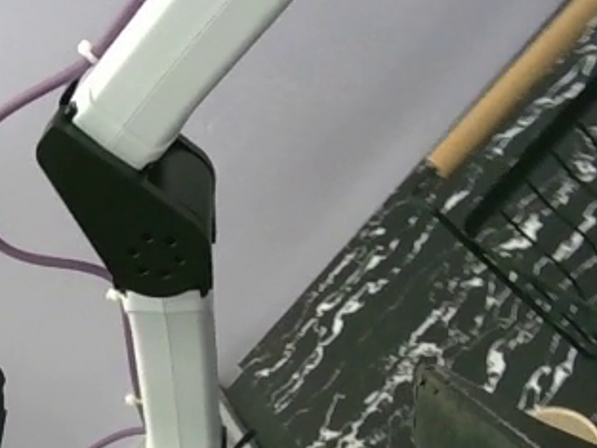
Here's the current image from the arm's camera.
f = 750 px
Quick one: depth of the spot at (540, 262)?
Answer: Approximately 681 mm.
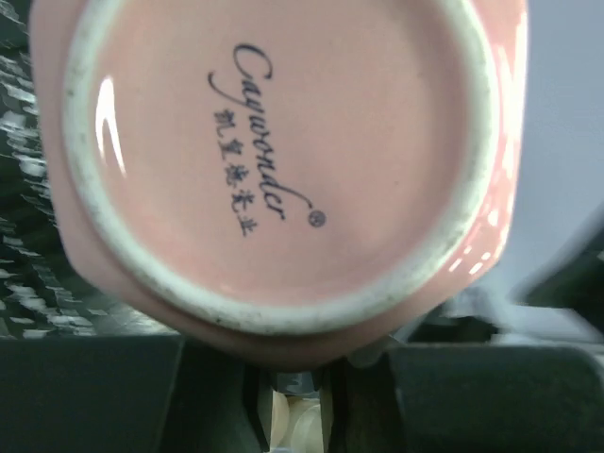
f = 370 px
Quick one: depth of the spot at (484, 324)?
Answer: Approximately 596 mm.
